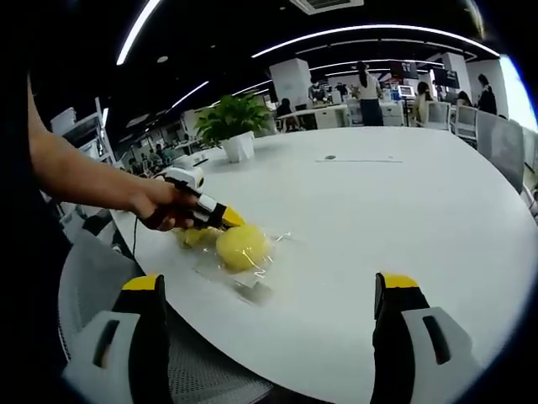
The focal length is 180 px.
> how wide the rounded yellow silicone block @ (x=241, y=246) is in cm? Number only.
7.6
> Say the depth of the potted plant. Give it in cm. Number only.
66.7
